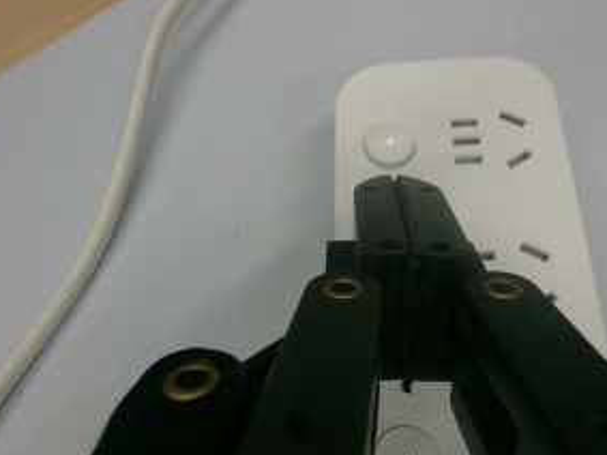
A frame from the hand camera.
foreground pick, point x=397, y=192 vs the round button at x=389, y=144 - Point x=397, y=192.
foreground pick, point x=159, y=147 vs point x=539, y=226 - Point x=539, y=226.
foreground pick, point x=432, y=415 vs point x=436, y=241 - Point x=436, y=241.
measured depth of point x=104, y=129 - 20 cm.
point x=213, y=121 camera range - 20 cm.
